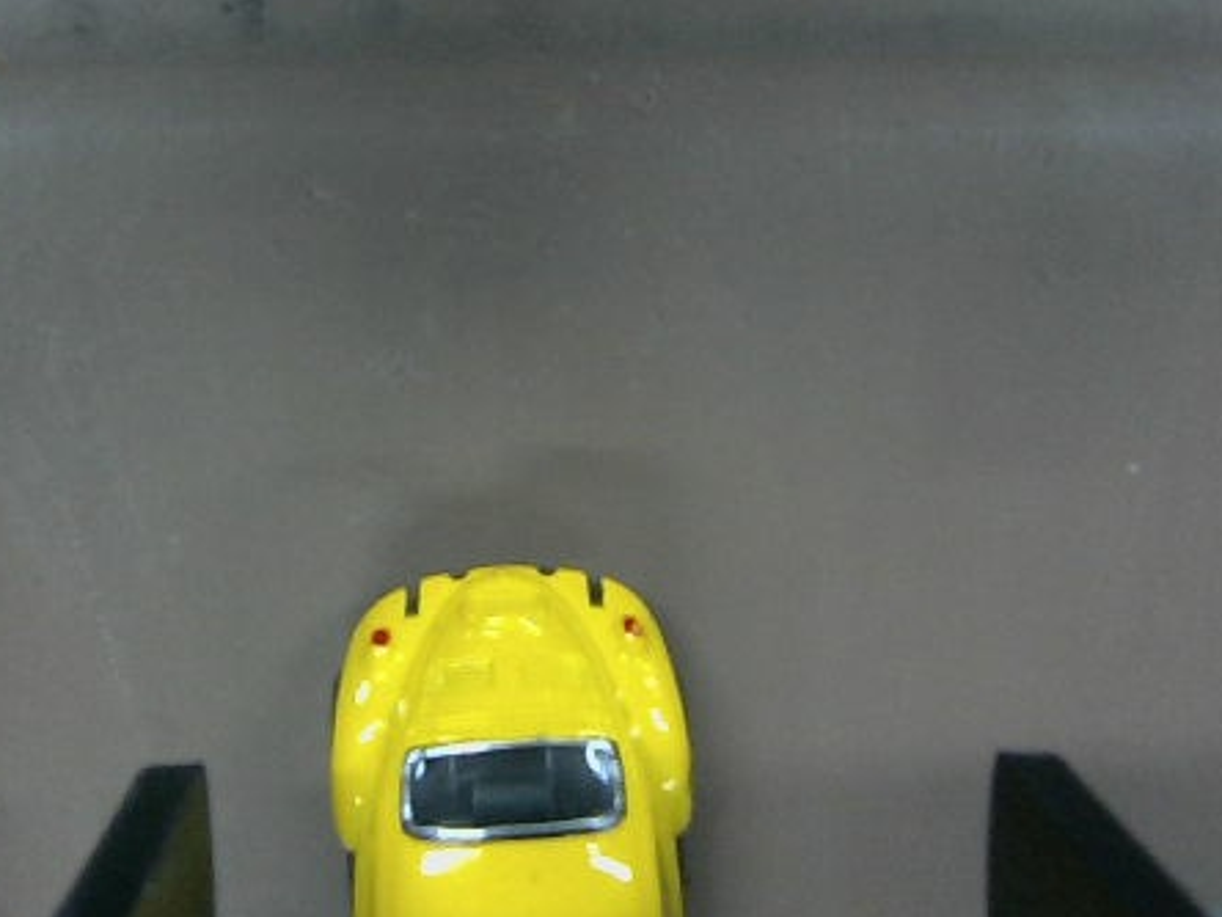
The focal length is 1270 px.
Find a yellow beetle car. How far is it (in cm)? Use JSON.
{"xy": [513, 794], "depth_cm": 15.1}
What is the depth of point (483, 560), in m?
0.18
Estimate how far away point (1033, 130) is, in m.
0.18
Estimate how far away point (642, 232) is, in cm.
17.8
